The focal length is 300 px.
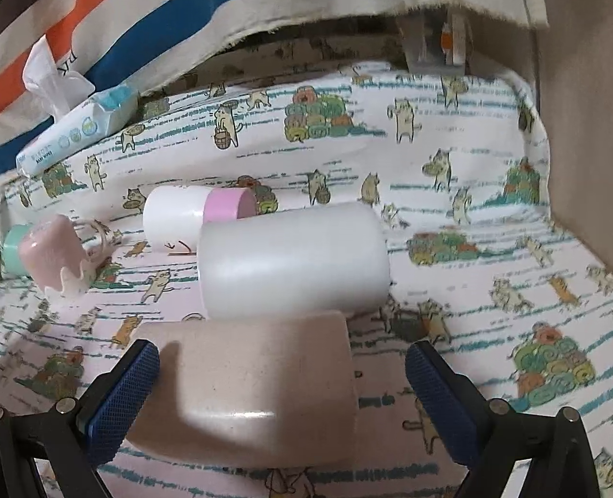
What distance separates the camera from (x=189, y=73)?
0.40 metres

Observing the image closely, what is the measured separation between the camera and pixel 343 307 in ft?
0.59

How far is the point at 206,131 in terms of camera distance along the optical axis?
303mm

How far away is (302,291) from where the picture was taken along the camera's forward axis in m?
0.17

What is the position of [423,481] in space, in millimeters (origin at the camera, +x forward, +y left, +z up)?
(105, -61, -113)

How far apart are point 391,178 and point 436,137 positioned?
78 mm

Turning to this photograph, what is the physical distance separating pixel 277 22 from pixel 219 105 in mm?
115

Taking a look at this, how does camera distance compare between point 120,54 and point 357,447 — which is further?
point 120,54

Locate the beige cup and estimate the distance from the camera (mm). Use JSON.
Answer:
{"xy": [249, 387], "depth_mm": 101}

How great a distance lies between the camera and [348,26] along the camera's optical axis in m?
0.38

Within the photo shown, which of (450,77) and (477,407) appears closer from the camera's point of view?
(477,407)

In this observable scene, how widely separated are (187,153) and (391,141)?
0.771 ft

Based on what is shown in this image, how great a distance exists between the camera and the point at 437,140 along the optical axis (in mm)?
315

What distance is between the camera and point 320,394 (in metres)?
0.10

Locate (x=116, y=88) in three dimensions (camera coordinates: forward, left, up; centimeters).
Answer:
(33.2, 28.1, 24.8)

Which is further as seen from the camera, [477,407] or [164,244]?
[164,244]

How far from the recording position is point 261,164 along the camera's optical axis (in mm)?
326

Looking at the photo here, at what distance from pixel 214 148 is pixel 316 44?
0.25 meters
